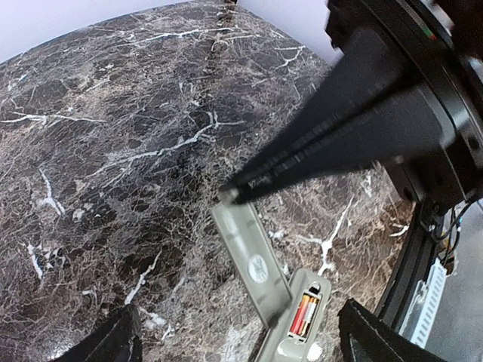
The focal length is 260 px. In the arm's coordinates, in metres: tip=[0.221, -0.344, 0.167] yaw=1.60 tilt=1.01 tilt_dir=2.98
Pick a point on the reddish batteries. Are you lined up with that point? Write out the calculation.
Reddish batteries: at (301, 313)
Where the gripper would land if lowered straight down: (192, 323)
Offset right in the picture ≈ 0.106 m
Offset up in the picture ≈ 0.009 m
Picture right, in the arm's axes = (cos(yaw), sin(yaw)) = (cos(1.60), sin(1.60)) = (-0.029, 1.000)
Picture up, in the arm's axes = (-sin(yaw), cos(yaw)) = (-1.000, -0.029)
Move = offset right × picture right + offset up × picture up = 0.106 × (-0.029, 1.000) + 0.009 × (-1.000, -0.029) = (-0.012, 0.106) m
Target = tip + move = (0.221, -0.344) + (-0.012, 0.106) = (0.209, -0.238) m
Length of the move = √((-0.012)² + 0.106²) = 0.107 m
Lined up (within 0.02 m)? 0.107 ≥ 0.02, so no
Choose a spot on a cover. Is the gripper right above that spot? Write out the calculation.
Cover: at (249, 257)
Where the gripper would land if lowered straight down: (192, 323)
Offset right in the picture ≈ 0.001 m
Offset up in the picture ≈ 0.024 m
Picture right, in the arm's axes = (cos(yaw), sin(yaw)) = (cos(1.60), sin(1.60)) = (-0.029, 1.000)
Picture up, in the arm's axes = (-sin(yaw), cos(yaw)) = (-1.000, -0.029)
Move = offset right × picture right + offset up × picture up = 0.001 × (-0.029, 1.000) + 0.024 × (-1.000, -0.029) = (-0.024, 0.000) m
Target = tip + move = (0.221, -0.344) + (-0.024, 0.000) = (0.197, -0.344) m
Length of the move = √((-0.024)² + 0.000²) = 0.024 m
Lined up (within 0.02 m)? 0.024 ≥ 0.02, so no
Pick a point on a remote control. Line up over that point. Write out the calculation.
Remote control: at (298, 335)
Where the gripper would land if lowered straight down: (192, 323)
Offset right in the picture ≈ 0.101 m
Offset up in the picture ≈ -0.014 m
Picture right, in the arm's axes = (cos(yaw), sin(yaw)) = (cos(1.60), sin(1.60)) = (-0.029, 1.000)
Picture up, in the arm's axes = (-sin(yaw), cos(yaw)) = (-1.000, -0.029)
Move = offset right × picture right + offset up × picture up = 0.101 × (-0.029, 1.000) + (-0.014) × (-1.000, -0.029) = (0.011, 0.101) m
Target = tip + move = (0.221, -0.344) + (0.011, 0.101) = (0.232, -0.243) m
Length of the move = √(0.011² + 0.101²) = 0.102 m
Lined up before the move (within 0.02 m)? 0.102 ≥ 0.02, so no
